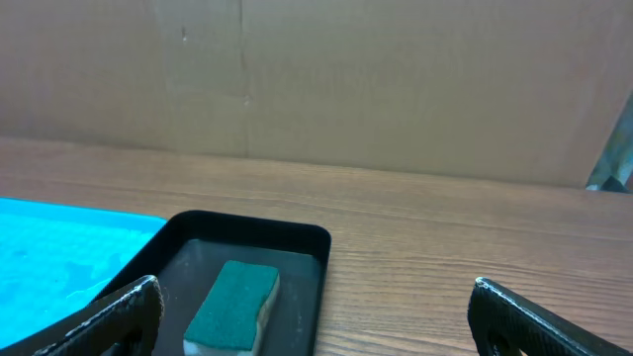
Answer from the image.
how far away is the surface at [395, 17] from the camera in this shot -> approximately 511 millimeters
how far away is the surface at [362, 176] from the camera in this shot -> approximately 605 millimeters
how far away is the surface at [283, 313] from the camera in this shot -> approximately 308 millimeters
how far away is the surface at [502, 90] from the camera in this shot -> approximately 548 millimeters
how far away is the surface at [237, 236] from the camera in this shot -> approximately 389 millimeters
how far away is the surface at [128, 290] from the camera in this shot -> approximately 82 millimeters
